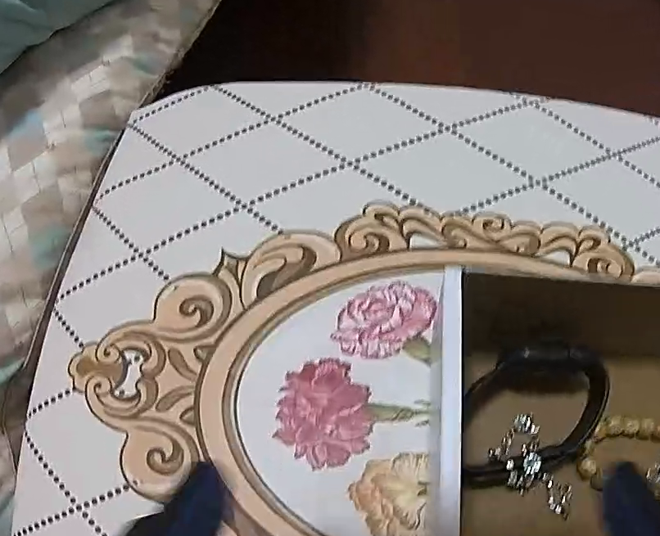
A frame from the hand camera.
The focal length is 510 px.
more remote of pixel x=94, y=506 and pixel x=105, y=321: pixel x=105, y=321
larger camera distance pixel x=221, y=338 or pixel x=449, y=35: pixel x=449, y=35
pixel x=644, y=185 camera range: 10 inches
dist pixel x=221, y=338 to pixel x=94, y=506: 4 inches
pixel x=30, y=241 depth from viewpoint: 11 inches
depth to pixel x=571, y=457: 7 inches
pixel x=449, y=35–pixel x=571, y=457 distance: 43 inches
